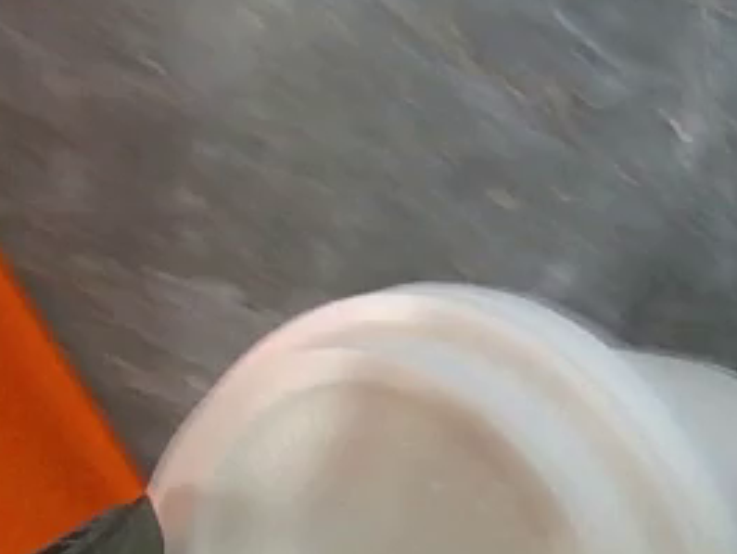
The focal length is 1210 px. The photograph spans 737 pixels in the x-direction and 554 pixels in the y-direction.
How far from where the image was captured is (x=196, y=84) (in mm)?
259

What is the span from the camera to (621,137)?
0.241 meters

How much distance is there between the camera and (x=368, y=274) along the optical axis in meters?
0.256

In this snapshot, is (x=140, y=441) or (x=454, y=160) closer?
(x=454, y=160)

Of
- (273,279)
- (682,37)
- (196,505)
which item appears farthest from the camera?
(273,279)

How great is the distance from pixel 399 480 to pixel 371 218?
0.123 m

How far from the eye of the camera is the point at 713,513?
0.423 feet

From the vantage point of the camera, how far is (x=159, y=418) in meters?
0.270

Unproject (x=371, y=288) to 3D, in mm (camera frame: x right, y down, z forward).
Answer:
(1, 3, 256)

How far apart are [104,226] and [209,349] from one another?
34mm

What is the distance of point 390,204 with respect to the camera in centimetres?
25.3

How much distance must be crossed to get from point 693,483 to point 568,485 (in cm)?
1.5

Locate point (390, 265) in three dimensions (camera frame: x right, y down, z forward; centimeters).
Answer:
(0.5, -0.2, 25.5)

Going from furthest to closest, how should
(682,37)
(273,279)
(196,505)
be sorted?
(273,279) > (682,37) > (196,505)

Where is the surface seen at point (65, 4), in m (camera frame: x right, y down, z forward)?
(-0.062, -0.056, 0.263)

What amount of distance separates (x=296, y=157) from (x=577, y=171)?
0.058 meters

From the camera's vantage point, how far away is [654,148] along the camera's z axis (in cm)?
24.0

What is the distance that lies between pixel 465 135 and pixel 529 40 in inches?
0.89

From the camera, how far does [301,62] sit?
9.98 inches

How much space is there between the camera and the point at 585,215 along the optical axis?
0.245m

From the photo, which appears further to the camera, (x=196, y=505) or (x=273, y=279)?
(x=273, y=279)

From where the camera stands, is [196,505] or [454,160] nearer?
[196,505]

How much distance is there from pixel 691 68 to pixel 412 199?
62 millimetres
